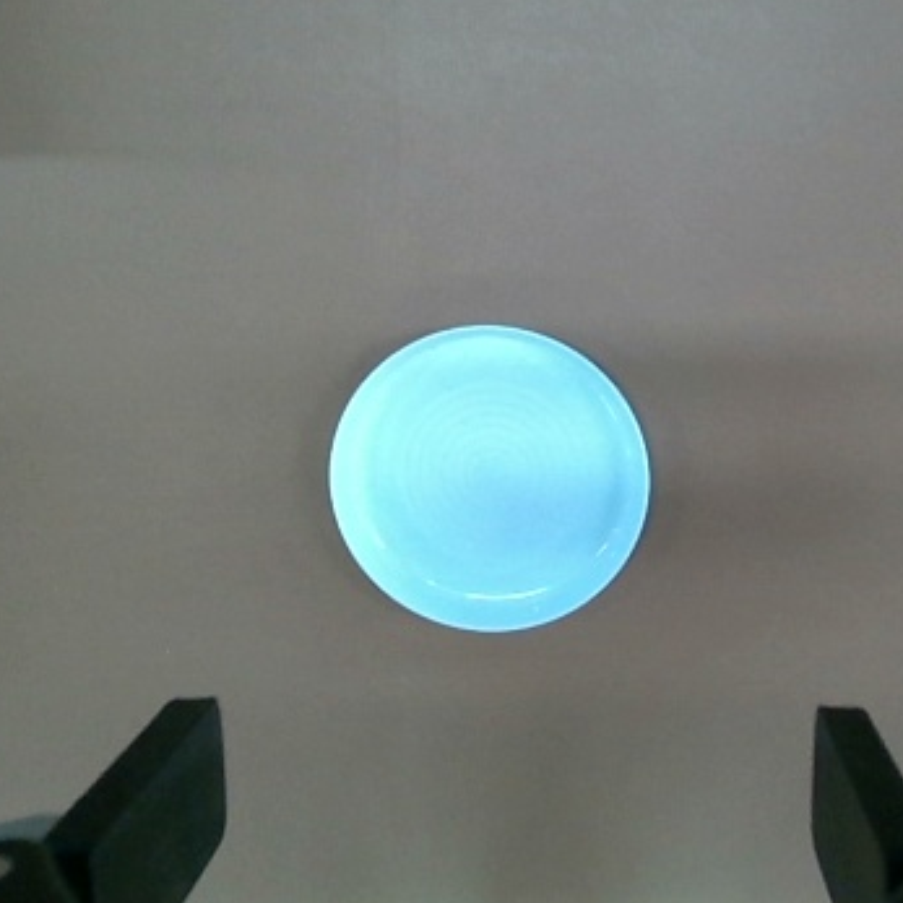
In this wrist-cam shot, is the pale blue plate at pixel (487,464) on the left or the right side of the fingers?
Left

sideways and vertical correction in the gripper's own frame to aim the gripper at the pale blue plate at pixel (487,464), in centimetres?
Left 4.8 centimetres, down 4.9 centimetres

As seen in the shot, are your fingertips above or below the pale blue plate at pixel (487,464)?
Below

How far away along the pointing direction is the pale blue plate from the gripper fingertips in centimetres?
Approx. 43.2 centimetres

